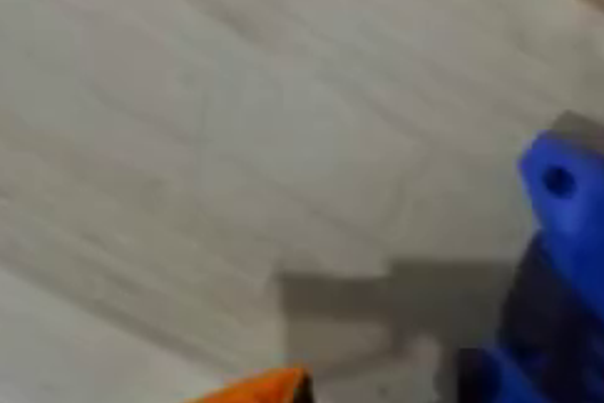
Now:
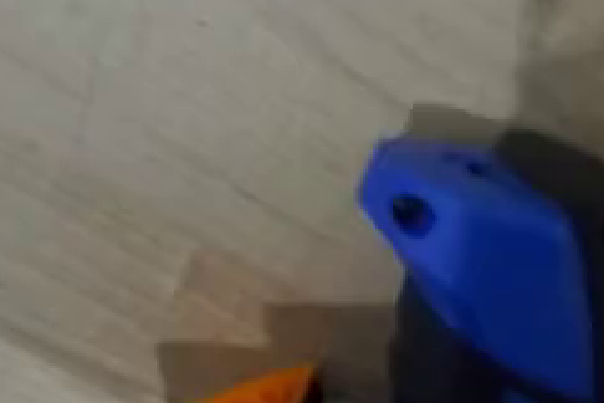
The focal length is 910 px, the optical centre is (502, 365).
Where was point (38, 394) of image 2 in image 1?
[164, 380]
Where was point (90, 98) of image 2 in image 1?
[201, 145]
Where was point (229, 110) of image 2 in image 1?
[300, 147]
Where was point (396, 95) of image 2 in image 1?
[420, 127]
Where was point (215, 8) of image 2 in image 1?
[287, 73]
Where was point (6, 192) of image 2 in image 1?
[142, 220]
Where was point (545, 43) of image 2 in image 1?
[527, 79]
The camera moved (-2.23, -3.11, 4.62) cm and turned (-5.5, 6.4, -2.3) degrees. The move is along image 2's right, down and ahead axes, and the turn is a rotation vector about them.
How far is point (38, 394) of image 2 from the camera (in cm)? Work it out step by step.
Match in image 1: (164, 380)
Lens distortion: small
With the camera's turn undone = (164, 380) rotated by (5.5, -6.4, 2.3) degrees = (43, 275)
Shift in y = 275 - 394 = -119 px
Pixels from centre = 275 - 365 = -90 px
Depth = (focal length * move down - pixels from centre * move ahead) / shift = (910 * (-3.11) - (-90) * 4.62) / (-119) = (-2830.1 - (-415.8)) / (-119) = -2414.3 / (-119) = 20.3 cm
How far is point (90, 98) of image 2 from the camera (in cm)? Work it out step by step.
Match in image 1: (201, 145)
Lens distortion: small
With the camera's turn undone = (201, 145) rotated by (5.5, -6.4, 2.3) degrees = (84, 22)
Shift in y = 22 - 98 = -76 px
Pixels from centre = 22 - 365 = -343 px
Depth = (focal length * move down - pixels from centre * move ahead) / shift = (910 * (-3.11) - (-343) * 4.62) / (-76) = (-2830.1 - (-1584.66)) / (-76) = -1245.44 / (-76) = 16.4 cm
